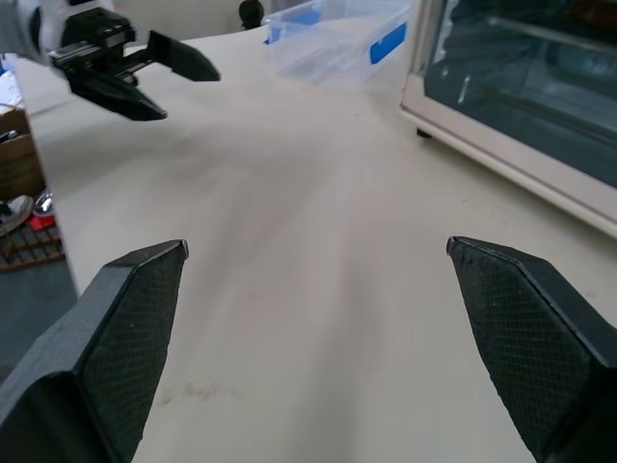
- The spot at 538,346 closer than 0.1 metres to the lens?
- yes
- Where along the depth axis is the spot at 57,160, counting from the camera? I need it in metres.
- around 0.326 metres
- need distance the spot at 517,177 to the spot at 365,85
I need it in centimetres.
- around 25.6 centimetres
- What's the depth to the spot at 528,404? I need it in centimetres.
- around 6.9 centimetres
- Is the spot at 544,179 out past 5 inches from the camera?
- yes
